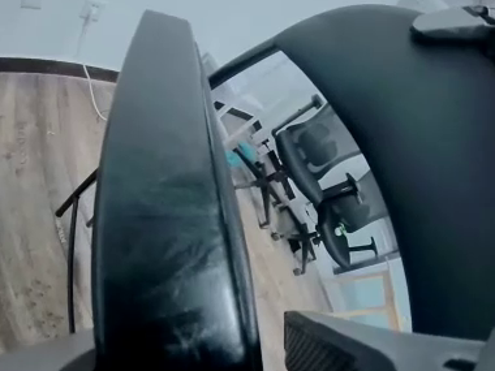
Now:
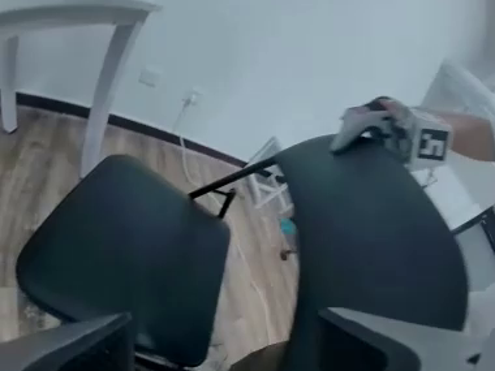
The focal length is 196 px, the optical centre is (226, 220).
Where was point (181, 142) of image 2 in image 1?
[86, 72]
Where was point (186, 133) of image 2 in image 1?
[90, 59]
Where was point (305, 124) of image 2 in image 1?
[245, 37]
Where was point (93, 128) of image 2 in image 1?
out of view
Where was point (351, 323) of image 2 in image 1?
on the gripper
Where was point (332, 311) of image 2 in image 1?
on the gripper
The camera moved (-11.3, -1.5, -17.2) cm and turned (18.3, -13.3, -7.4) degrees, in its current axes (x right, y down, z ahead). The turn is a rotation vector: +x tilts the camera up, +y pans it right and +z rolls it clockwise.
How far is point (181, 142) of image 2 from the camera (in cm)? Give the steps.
Same point in image 1: (86, 72)
Lens distortion: too large to triangulate
Depth ≈ 127.9 cm
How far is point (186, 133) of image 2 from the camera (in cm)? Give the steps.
Same point in image 1: (90, 59)
Lens distortion: too large to triangulate
Depth ≈ 124.2 cm
